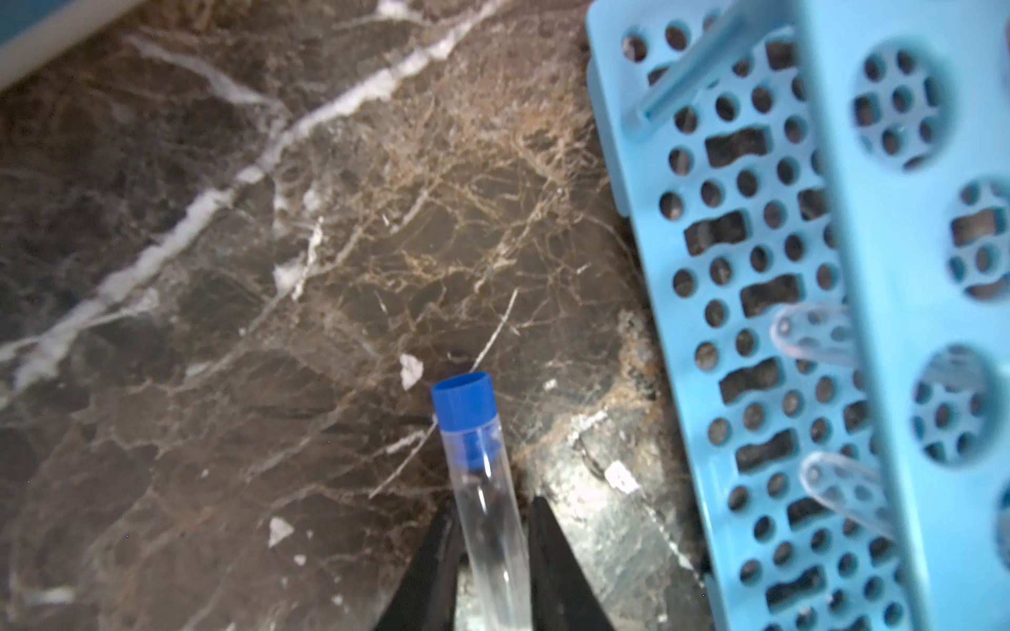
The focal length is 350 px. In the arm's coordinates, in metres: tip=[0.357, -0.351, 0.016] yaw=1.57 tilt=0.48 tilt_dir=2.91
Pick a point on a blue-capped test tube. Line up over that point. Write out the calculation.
Blue-capped test tube: at (475, 464)
Where the gripper would land: (489, 519)
Offset right in the picture: about -0.004 m
Offset up in the picture: about 0.016 m
Picture right, in the arm's axes = (cos(yaw), sin(yaw)) = (cos(1.57), sin(1.57)) = (0.001, 1.000)
Picture up, in the arm's axes = (-sin(yaw), cos(yaw)) = (-1.000, 0.001)
Move = offset right * picture right + offset up * picture up = -0.004 * (0.001, 1.000) + 0.016 * (-1.000, 0.001) = (-0.016, -0.004) m
Goal = tip + move = (0.357, -0.351) + (-0.016, -0.004) = (0.341, -0.355) m
Distance to move = sqrt((-0.016)^2 + (-0.004)^2) = 0.016 m
Lined up already (within 0.02 m)? 0.016 < 0.02, so yes
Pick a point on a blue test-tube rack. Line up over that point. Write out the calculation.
Blue test-tube rack: at (766, 327)
Where the gripper would land: (489, 519)
Offset right in the picture: about 0.077 m
Offset up in the picture: about 0.047 m
Picture right, in the arm's axes = (cos(yaw), sin(yaw)) = (cos(1.57), sin(1.57)) = (0.001, 1.000)
Picture up, in the arm's axes = (-sin(yaw), cos(yaw)) = (-1.000, 0.001)
Move = offset right * picture right + offset up * picture up = 0.077 * (0.001, 1.000) + 0.047 * (-1.000, 0.001) = (-0.047, 0.077) m
Goal = tip + move = (0.357, -0.351) + (-0.047, 0.077) = (0.310, -0.274) m
Distance to move = sqrt((-0.047)^2 + 0.077^2) = 0.090 m
Lined up already (within 0.02 m)? 0.090 >= 0.02, so no
